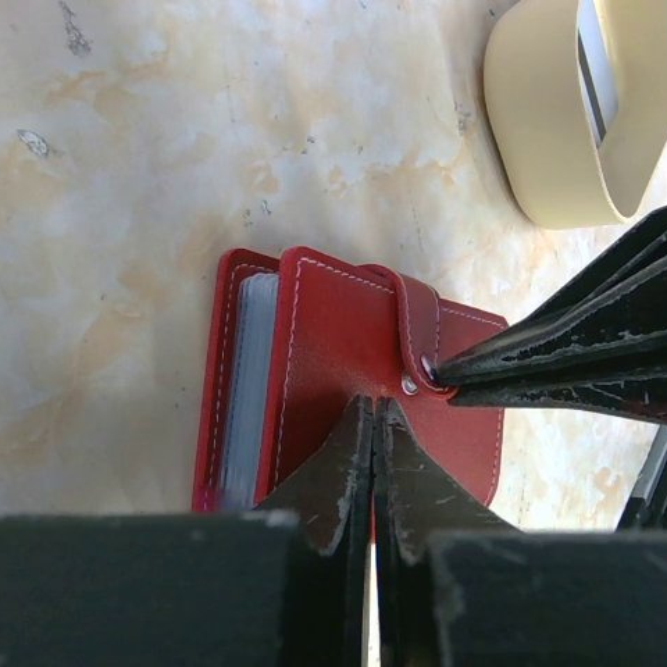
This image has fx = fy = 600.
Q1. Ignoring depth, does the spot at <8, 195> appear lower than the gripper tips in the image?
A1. No.

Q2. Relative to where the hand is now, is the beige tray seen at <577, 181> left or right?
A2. The answer is right.

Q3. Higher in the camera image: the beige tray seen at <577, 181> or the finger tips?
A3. In the camera image, the beige tray seen at <577, 181> appears higher than the finger tips.

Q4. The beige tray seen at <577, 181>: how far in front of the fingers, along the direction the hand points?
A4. The beige tray seen at <577, 181> is 12 cm ahead.

